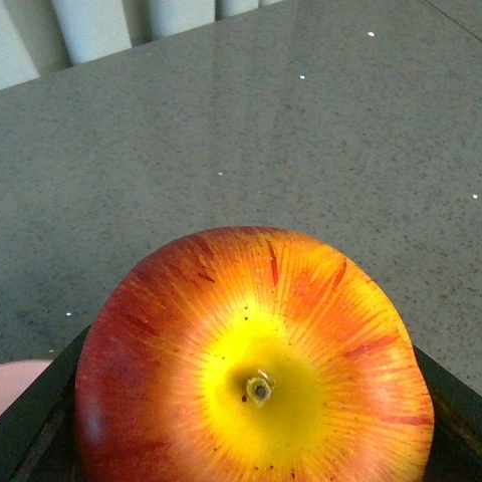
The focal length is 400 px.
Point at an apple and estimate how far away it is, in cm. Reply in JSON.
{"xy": [255, 362], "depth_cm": 7.0}
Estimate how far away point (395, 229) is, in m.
0.331
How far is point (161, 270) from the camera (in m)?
0.075
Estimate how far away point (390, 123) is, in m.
0.394
